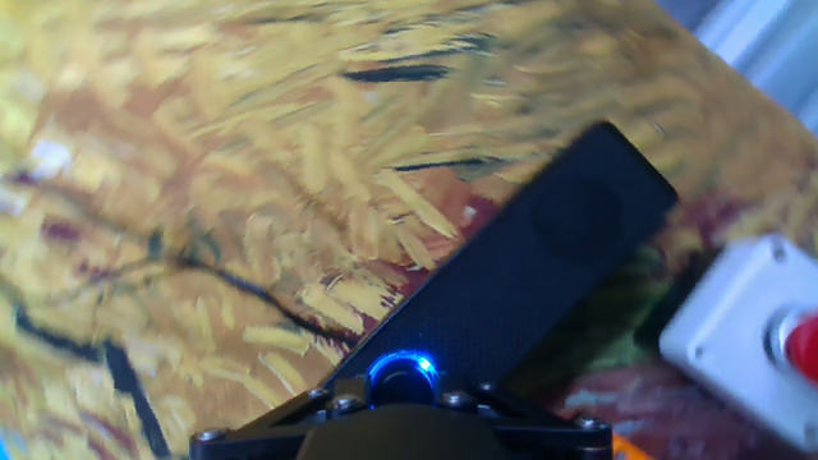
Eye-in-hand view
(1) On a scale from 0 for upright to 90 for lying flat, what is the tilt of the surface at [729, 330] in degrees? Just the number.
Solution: 85
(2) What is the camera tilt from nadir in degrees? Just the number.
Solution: 4
